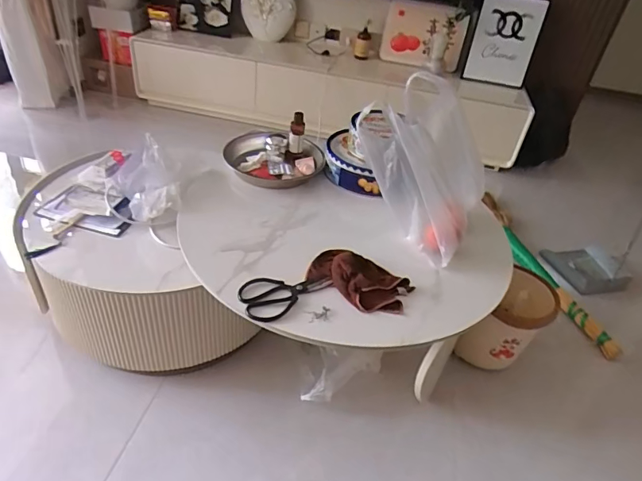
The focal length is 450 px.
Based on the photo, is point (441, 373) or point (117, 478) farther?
point (441, 373)

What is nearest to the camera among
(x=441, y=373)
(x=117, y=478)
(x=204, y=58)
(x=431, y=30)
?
(x=117, y=478)

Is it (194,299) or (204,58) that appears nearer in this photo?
(194,299)

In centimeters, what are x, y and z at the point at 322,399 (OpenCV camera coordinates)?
(0.5, 39.8, 114.1)

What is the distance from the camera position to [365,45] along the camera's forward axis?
95.47 inches

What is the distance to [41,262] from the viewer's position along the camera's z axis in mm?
1022

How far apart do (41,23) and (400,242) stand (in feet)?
5.978

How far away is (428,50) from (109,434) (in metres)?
2.192

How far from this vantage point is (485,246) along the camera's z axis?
106.9cm

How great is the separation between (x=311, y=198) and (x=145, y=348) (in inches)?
21.91

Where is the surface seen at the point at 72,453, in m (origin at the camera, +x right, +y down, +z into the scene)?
(-0.569, 0.489, 1.038)

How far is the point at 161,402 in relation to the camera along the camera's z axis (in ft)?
3.704

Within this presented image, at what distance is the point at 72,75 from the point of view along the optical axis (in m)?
2.126

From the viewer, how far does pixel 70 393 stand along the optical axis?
111.0cm

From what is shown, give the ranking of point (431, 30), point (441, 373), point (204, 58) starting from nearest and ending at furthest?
1. point (441, 373)
2. point (204, 58)
3. point (431, 30)

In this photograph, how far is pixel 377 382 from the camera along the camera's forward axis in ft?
4.095

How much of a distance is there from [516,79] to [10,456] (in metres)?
2.463

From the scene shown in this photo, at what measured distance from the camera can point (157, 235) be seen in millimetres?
1142

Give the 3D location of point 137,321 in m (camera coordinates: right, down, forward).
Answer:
(-0.422, 0.187, 1.042)

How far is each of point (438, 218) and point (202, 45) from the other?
1630 millimetres

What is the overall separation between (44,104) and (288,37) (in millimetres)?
1235

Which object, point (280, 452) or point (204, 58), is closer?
point (280, 452)

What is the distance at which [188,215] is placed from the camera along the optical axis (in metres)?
1.073
